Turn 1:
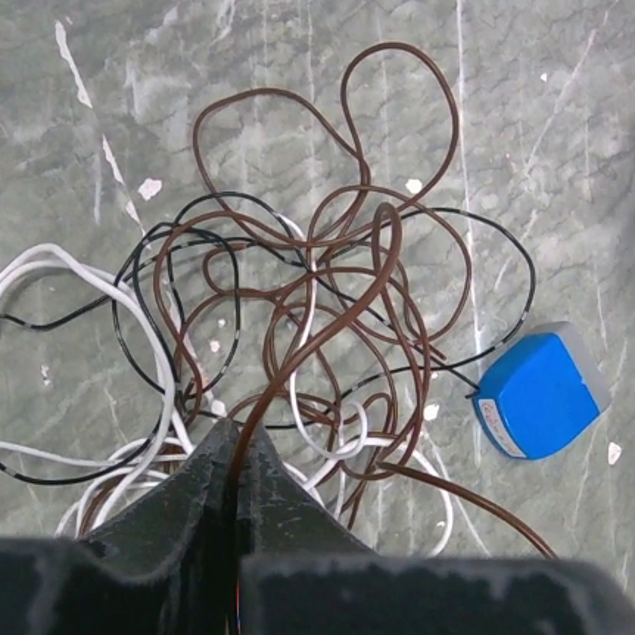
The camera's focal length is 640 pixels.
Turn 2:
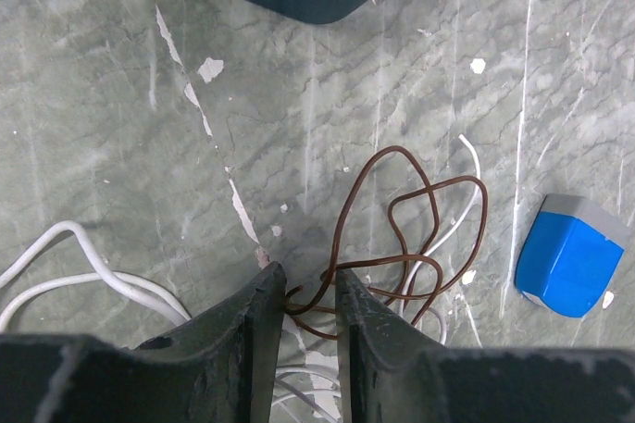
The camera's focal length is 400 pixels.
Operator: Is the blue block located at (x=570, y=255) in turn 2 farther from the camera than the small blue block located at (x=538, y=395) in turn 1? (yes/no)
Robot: No.
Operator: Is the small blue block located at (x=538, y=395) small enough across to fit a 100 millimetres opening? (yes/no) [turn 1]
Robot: Yes.
